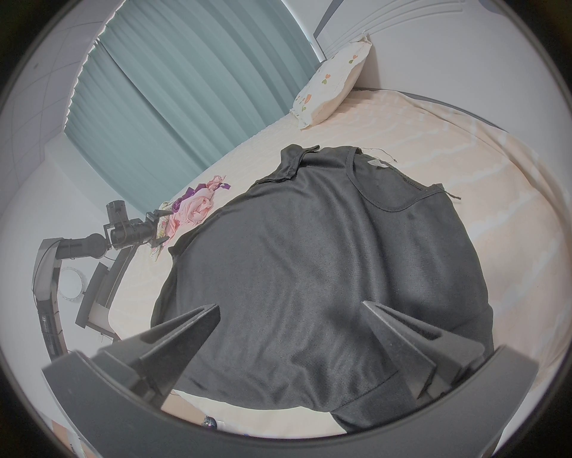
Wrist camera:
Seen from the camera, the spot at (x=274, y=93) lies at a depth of 1.131 meters.
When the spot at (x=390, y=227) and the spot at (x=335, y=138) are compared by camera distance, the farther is the spot at (x=335, y=138).
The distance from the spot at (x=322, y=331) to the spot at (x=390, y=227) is 0.134 meters.
